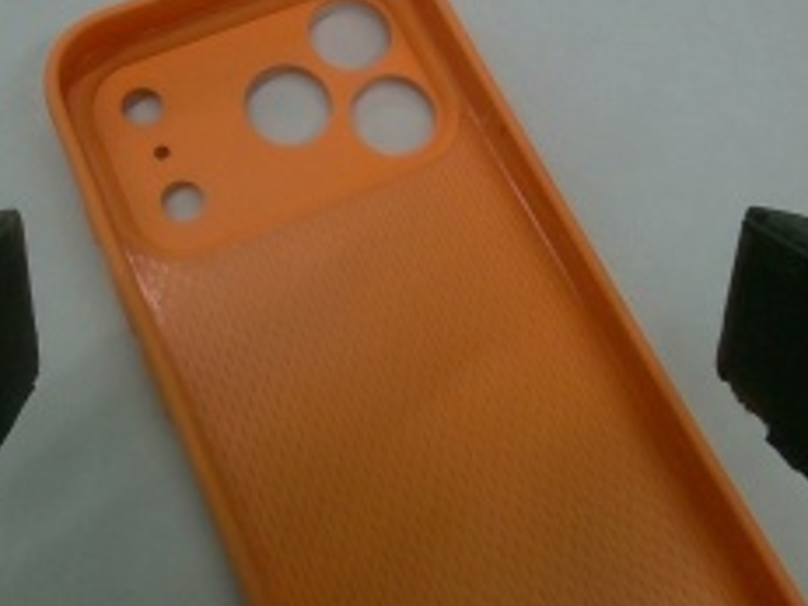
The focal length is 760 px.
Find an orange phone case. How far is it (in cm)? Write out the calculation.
Location: (397, 299)
Edges: (193, 464), (578, 235)
Span in pixels = √((578 - 193)² + (464 - 235)²) = 448 px
True span ≈ 7.8 cm
Distance from the camera = focal length · true span / span in pixels = 760 · 7.8 / 448 = 13.2 cm
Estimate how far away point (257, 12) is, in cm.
15.3
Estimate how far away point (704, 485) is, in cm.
12.6
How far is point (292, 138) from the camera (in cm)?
14.8
